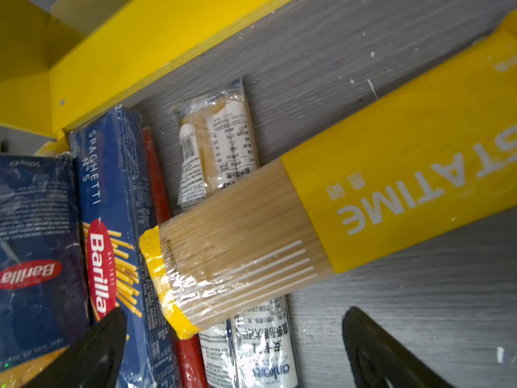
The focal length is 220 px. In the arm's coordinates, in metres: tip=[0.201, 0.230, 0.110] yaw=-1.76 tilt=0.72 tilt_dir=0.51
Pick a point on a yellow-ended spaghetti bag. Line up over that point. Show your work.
Yellow-ended spaghetti bag: at (455, 150)
Spot straight below the gripper: (277, 279)
Error right in the picture ~ 0.094 m
Error up in the picture ~ 0.072 m
Picture right, in the arm's axes = (cos(yaw), sin(yaw)) = (cos(-1.76), sin(-1.76)) = (-0.188, -0.982)
Picture up, in the arm's axes = (-sin(yaw), cos(yaw)) = (0.982, -0.188)
Move = error right * picture right + error up * picture up = 0.094 * (-0.188, -0.982) + 0.072 * (0.982, -0.188) = (0.053, -0.106) m
Goal = tip + move = (0.201, 0.230) + (0.053, -0.106) = (0.254, 0.124) m
Length of the move = sqrt(0.053**2 + (-0.106)**2) = 0.119 m
Lined up before the move (within 0.02 m)? 0.119 >= 0.02, so no
